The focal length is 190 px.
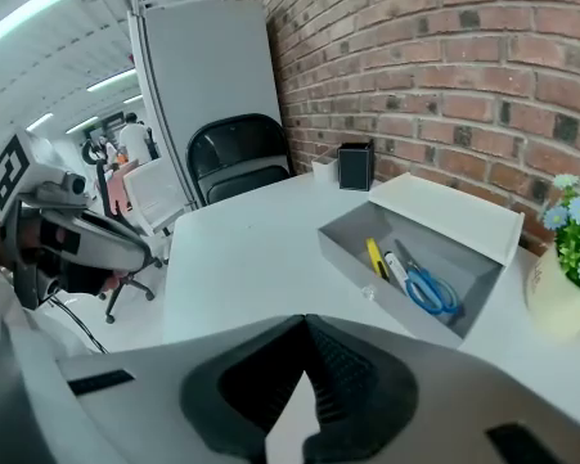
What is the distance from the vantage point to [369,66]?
15.35 inches

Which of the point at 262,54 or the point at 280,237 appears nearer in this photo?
the point at 280,237

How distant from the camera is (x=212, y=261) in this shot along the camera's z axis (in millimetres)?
376

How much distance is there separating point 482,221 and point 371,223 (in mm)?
184

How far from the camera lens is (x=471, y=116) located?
243 millimetres

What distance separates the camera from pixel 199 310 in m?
0.282

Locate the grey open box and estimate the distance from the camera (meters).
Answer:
(477, 284), 0.197 meters

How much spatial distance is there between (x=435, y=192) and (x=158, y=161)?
1.697m

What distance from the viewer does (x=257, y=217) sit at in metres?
0.484

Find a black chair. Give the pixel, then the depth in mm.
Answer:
[237,156], 780 mm

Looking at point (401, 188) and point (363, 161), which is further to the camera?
point (363, 161)

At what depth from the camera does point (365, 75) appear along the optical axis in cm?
41.6

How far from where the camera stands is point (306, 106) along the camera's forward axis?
730 mm

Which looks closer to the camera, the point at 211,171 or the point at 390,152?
the point at 390,152

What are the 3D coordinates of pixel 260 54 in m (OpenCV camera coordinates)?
(-0.146, -0.762, 0.654)

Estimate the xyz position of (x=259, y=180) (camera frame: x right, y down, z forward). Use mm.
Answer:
(-141, -231, 858)

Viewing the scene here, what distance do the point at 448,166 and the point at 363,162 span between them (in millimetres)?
206

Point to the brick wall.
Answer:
(475,53)

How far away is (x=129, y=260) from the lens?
0.497 ft

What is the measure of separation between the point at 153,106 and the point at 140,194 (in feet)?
3.279
